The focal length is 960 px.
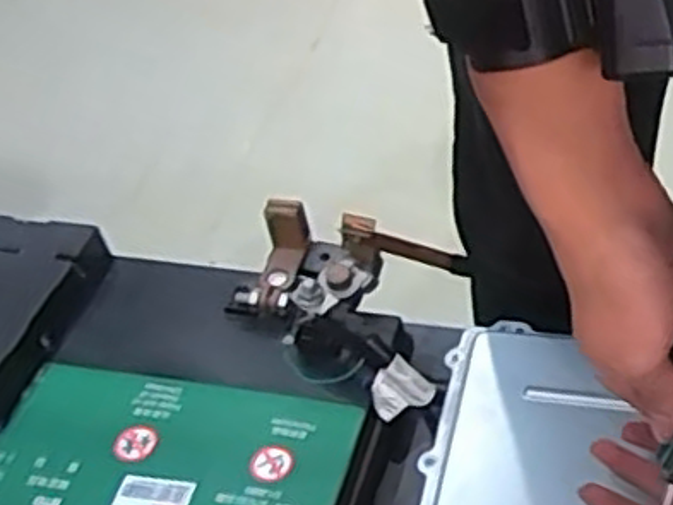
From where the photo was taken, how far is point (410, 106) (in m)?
1.34

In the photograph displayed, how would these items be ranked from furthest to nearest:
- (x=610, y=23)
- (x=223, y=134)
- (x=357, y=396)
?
(x=223, y=134) > (x=357, y=396) > (x=610, y=23)

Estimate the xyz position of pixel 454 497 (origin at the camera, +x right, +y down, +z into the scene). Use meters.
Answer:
(0.063, 0.132, 0.509)

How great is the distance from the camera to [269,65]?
142.7 cm

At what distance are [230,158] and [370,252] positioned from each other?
697 mm

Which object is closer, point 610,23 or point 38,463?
point 610,23

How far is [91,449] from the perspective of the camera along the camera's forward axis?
1.950 ft

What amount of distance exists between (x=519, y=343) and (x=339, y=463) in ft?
0.42

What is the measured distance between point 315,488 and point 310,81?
0.90m

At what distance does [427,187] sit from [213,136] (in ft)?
0.94

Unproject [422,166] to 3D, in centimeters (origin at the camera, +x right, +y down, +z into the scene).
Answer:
(11.9, -11.6, 131.3)

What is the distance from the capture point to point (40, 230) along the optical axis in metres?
0.69

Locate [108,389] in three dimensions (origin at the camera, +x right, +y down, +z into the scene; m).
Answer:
(-0.133, 0.085, 0.623)

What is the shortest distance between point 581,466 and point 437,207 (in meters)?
0.82

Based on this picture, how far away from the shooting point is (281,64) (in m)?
1.41

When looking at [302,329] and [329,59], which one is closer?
[302,329]

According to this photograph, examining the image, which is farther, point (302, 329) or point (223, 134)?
point (223, 134)

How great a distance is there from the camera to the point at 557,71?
1.186 feet

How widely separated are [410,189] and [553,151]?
0.94m

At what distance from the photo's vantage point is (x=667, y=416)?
398mm

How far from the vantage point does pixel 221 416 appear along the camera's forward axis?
1.953 ft

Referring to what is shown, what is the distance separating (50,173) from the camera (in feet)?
6.56

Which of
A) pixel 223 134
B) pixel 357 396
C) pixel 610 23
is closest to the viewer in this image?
pixel 610 23
